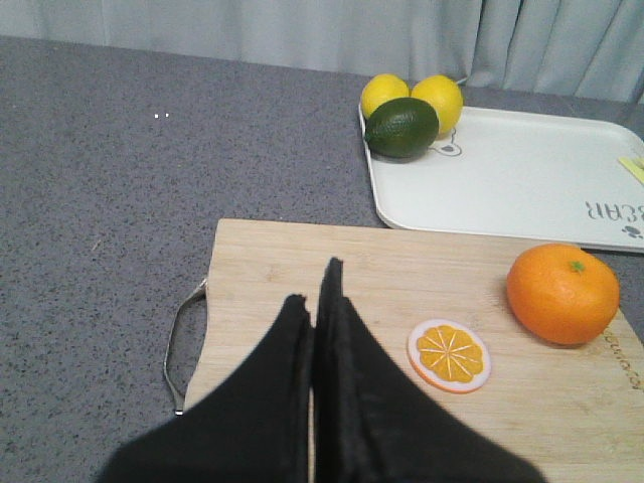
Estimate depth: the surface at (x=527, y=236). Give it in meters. 0.473m
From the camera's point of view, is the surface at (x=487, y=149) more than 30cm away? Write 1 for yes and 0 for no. 1
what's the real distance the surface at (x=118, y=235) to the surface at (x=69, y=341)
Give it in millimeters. 105mm
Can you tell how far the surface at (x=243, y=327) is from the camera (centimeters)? 33.8cm
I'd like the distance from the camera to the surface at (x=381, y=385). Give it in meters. 0.080m
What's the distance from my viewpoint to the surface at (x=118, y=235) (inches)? 16.1in
